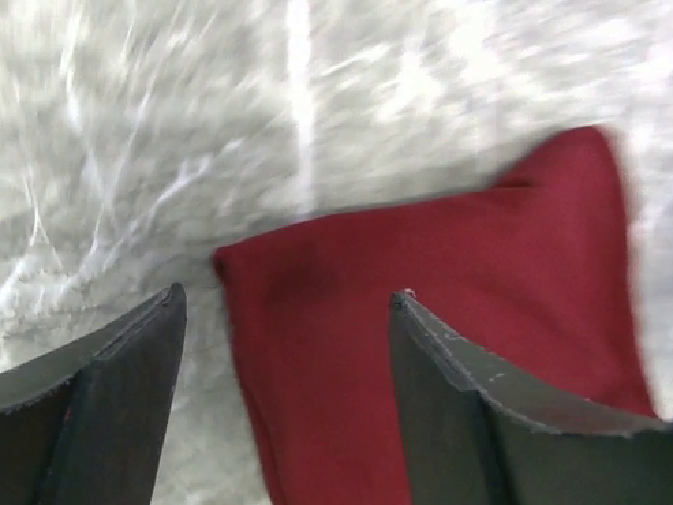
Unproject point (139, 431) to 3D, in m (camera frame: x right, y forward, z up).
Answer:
(-0.041, 0.111, -0.038)

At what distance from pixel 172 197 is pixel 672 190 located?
357 millimetres

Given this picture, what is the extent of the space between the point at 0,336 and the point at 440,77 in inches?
8.65

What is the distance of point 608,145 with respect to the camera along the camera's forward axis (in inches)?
12.25

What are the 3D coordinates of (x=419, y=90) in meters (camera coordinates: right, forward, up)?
(0.040, 0.257, 0.078)

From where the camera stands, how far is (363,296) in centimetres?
23.9

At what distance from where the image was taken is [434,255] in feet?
0.834

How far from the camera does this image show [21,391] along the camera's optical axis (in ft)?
0.247

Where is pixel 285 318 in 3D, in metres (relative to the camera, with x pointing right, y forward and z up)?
(-0.021, 0.223, -0.027)

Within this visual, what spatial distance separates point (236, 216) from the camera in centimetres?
21.8

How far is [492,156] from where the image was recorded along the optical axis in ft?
0.950

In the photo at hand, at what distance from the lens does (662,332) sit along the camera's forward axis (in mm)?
414

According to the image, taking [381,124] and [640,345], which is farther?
[640,345]

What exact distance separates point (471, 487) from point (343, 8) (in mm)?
206

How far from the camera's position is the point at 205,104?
203 mm

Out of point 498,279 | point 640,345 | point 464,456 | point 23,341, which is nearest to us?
point 464,456

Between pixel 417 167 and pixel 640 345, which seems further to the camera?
pixel 640 345

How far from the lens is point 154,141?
195 millimetres

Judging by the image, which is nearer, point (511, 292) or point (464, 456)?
point (464, 456)

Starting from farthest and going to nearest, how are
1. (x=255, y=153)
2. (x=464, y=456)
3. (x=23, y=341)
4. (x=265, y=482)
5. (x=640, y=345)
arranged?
(x=640, y=345)
(x=265, y=482)
(x=255, y=153)
(x=23, y=341)
(x=464, y=456)

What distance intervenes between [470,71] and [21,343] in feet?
0.773

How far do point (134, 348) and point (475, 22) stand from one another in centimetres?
23.9

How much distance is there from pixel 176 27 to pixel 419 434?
164 millimetres
